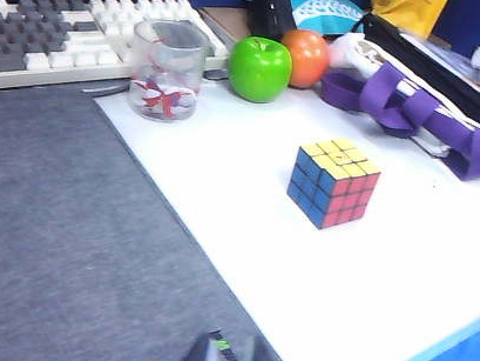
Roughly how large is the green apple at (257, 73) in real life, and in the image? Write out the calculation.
Real span ≈ 7.9 cm
Edge pixels: (251, 101), (266, 39)
Span in the image = sqrt((266 - 251)^2 + (101 - 39)^2) = 64 px
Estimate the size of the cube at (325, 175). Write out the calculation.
Real span ≈ 8.9 cm
Edge pixels: (299, 149), (363, 213)
Span in the image = sqrt((363 - 299)^2 + (213 - 149)^2) = 91 px
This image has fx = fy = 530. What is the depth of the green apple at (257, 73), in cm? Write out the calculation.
Depth = focal length * real span / span in the image = 530 * 7.9 / 64 = 65.4 cm
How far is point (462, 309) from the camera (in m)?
0.446
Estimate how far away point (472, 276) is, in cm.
48.4
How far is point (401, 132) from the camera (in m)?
0.664
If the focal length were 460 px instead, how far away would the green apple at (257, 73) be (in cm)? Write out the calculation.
Depth = focal length * real span / span in the image = 460 * 7.9 / 64 = 56.8 cm
